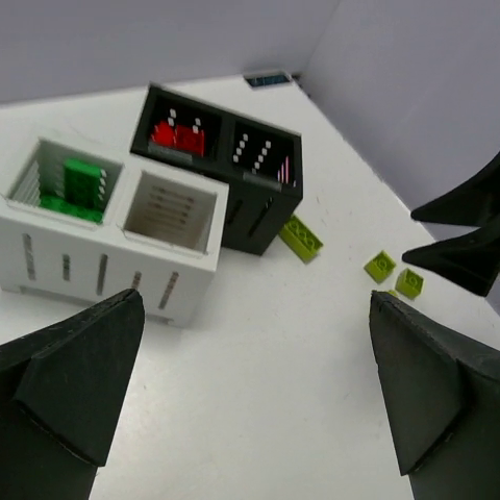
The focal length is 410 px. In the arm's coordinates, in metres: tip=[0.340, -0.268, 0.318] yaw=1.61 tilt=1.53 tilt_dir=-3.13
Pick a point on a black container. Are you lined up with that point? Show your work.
Black container: pixel (257, 214)
Where the gripper would land if lowered straight down: (135, 452)
Offset right in the image ≈ 0.080 m
Offset up in the image ≈ 0.246 m
Image right, in the arm's axes = (cos(yaw), sin(yaw)) = (cos(1.61), sin(1.61)) = (-0.039, 0.999)
Image up, in the arm's axes = (-sin(yaw), cos(yaw)) = (-0.999, -0.039)
Move = offset right * image right + offset up * image up = 0.080 * (-0.039, 0.999) + 0.246 * (-0.999, -0.039) = (-0.249, 0.070) m
Goal = tip + move = (0.340, -0.268) + (-0.249, 0.070) = (0.091, -0.198) m
Length of the move = sqrt((-0.249)^2 + 0.070^2) = 0.259 m
Lined up (within 0.02 m)? 0.259 >= 0.02, so no
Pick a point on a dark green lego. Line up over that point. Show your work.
Dark green lego: pixel (72, 180)
Where the gripper would land if lowered straight down: (135, 452)
Offset right in the image ≈ -0.114 m
Offset up in the image ≈ 0.211 m
Image right, in the arm's axes = (cos(yaw), sin(yaw)) = (cos(1.61), sin(1.61)) = (-0.039, 0.999)
Image up, in the arm's axes = (-sin(yaw), cos(yaw)) = (-0.999, -0.039)
Move = offset right * image right + offset up * image up = -0.114 * (-0.039, 0.999) + 0.211 * (-0.999, -0.039) = (-0.206, -0.122) m
Goal = tip + move = (0.340, -0.268) + (-0.206, -0.122) = (0.134, -0.390) m
Length of the move = sqrt((-0.206)^2 + (-0.122)^2) = 0.239 m
Lined up to begin with (within 0.02 m)? 0.239 >= 0.02, so no
